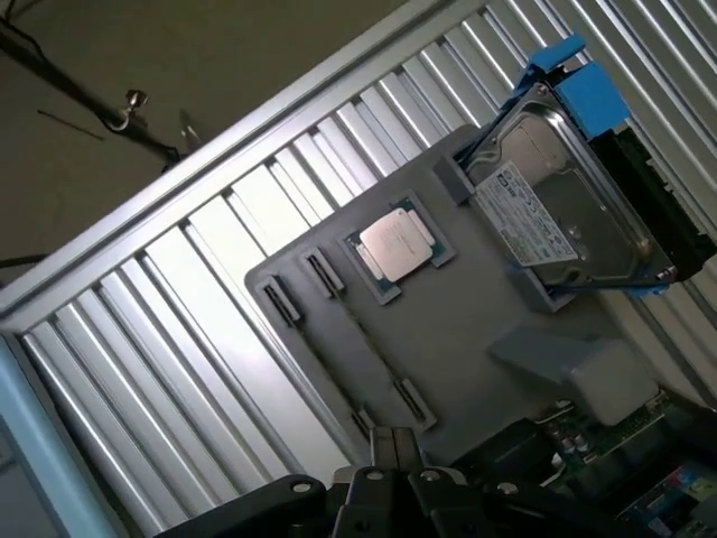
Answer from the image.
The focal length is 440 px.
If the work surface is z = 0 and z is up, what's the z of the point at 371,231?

2.4 cm.

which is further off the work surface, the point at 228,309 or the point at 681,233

The point at 681,233.

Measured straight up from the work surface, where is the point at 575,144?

15.6 cm.

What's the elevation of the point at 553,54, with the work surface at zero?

16.8 cm.

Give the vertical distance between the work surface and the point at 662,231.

15.9 cm.

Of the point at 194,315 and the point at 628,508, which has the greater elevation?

The point at 628,508.

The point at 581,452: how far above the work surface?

8.1 cm.

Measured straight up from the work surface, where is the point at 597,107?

16.5 cm.

